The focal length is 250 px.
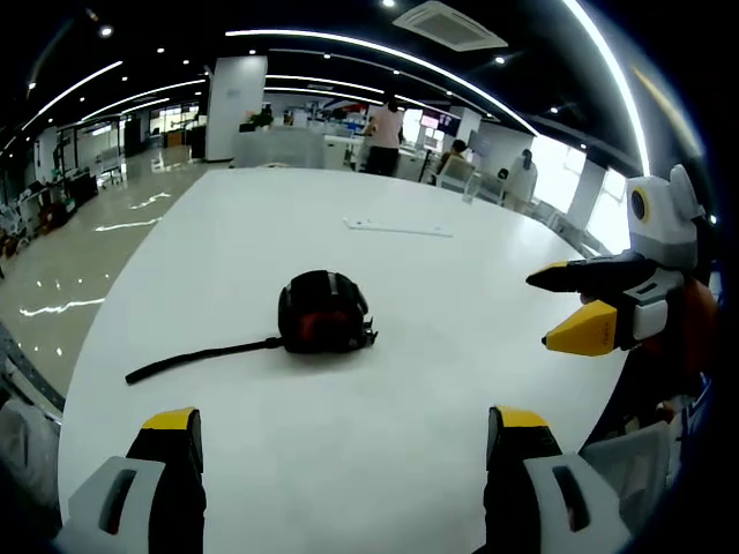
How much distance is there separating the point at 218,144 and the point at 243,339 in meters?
5.166

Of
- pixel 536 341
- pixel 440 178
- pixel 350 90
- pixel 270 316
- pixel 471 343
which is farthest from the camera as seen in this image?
pixel 350 90

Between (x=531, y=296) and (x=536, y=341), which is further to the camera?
(x=531, y=296)

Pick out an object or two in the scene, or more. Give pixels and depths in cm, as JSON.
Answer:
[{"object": "tape measure", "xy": [325, 313], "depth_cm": 21.6}]

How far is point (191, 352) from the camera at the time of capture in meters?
0.212

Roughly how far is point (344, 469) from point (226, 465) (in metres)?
0.099

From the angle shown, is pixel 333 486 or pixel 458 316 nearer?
pixel 333 486

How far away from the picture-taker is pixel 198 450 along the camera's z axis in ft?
0.218

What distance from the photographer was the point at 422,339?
29.7cm

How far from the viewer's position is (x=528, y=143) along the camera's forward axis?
4249 millimetres

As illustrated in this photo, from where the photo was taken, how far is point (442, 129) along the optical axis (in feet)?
12.693

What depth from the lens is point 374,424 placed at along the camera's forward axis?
20.2 centimetres

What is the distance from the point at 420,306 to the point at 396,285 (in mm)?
53

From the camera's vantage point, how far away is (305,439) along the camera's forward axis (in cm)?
17.9

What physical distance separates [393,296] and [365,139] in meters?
3.264

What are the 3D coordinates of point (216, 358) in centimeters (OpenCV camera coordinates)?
(-14.4, 6.8, 21.7)

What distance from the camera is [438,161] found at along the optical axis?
3227 mm

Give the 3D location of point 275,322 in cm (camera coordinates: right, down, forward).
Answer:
(-9.3, 3.5, 27.2)
